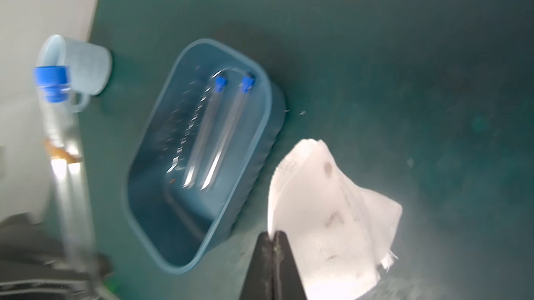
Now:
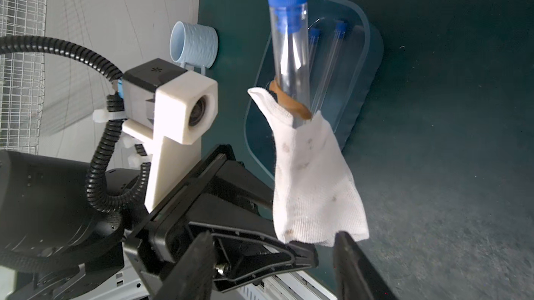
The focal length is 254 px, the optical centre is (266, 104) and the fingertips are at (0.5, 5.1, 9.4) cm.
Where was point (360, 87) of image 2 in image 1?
[259, 149]
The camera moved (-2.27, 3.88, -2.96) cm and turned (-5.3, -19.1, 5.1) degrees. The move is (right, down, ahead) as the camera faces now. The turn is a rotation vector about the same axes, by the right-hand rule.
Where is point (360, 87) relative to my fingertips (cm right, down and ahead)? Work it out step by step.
Same point in image 1: (259, 149)
Lens distortion: small, but non-square pixels can throw off triangulation
Depth by eye ≈ 30.0 cm
Right of the camera = (x - centre x) · depth / focal length = (360 - 266) · 30.0 / 254 = 11.1 cm
Down from the camera = (y - centre y) · depth / focal length = (87 - 104) · 30.0 / 254 = -2.0 cm
From the fingertips = (right, down, depth) - fingertips = (11.1, -2.0, 30.0) - (0.5, 5.1, 9.4) = (10.6, -7.1, 20.6) cm
Is that point where the fingertips would close? no
